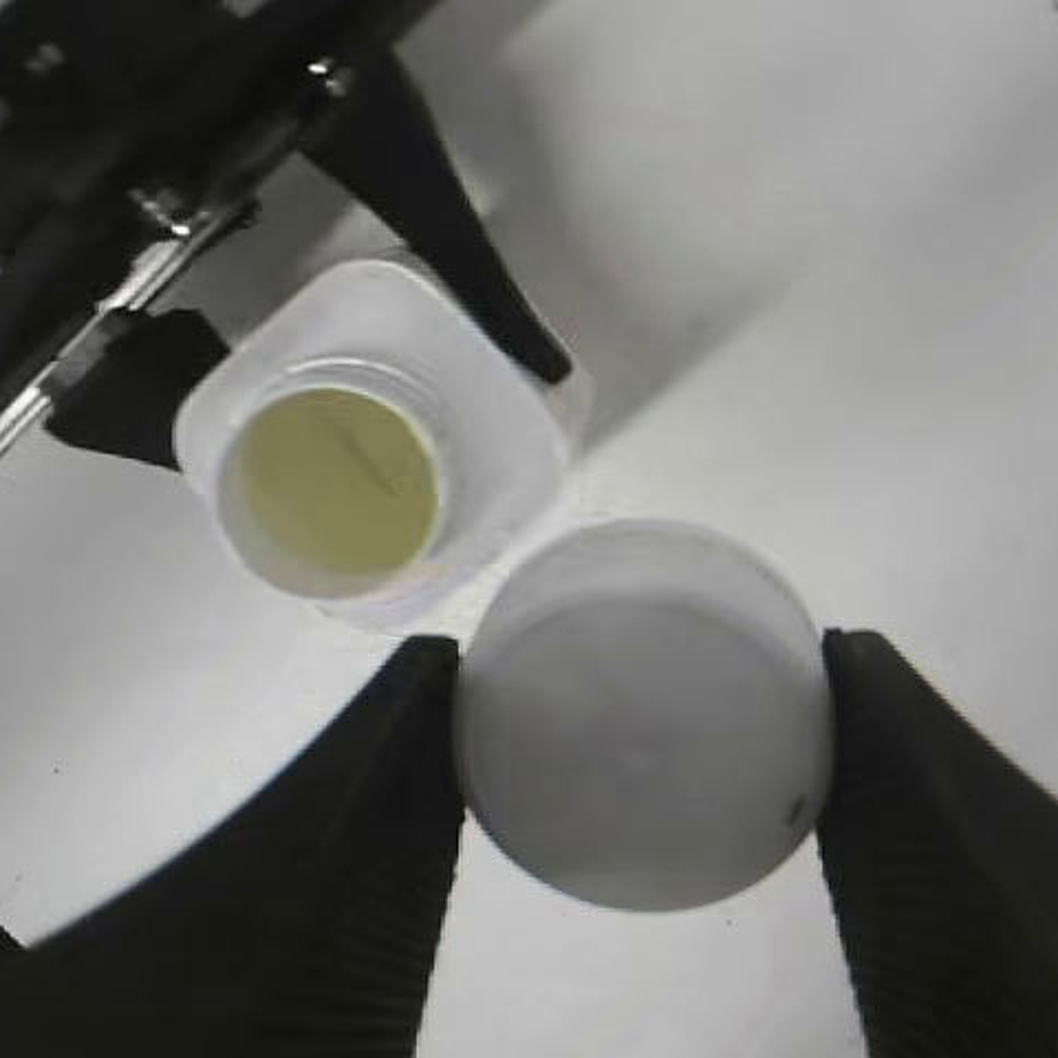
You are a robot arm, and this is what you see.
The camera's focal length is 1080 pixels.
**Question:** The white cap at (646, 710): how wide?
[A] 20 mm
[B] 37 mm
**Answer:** B

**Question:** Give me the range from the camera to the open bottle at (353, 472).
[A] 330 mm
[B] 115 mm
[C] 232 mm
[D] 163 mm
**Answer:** D

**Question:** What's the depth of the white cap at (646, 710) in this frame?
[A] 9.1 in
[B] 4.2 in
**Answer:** B

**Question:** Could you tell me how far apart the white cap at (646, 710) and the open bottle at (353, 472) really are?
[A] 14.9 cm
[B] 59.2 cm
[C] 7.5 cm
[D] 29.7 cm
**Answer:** C

